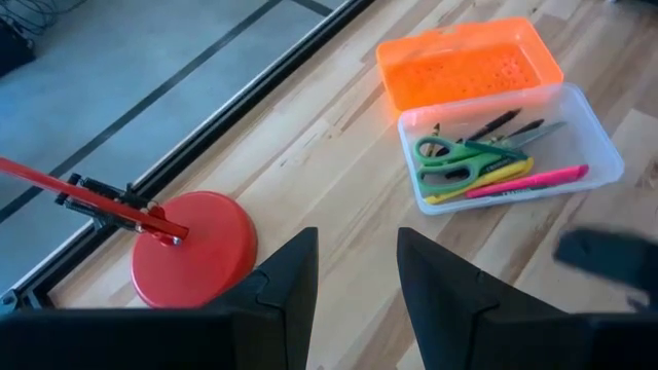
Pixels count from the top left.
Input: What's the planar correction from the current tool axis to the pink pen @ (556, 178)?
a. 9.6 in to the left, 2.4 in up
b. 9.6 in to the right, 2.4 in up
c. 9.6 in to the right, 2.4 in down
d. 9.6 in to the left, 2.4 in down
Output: c
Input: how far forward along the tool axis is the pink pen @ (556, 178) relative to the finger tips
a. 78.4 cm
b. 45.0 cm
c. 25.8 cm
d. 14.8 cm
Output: c
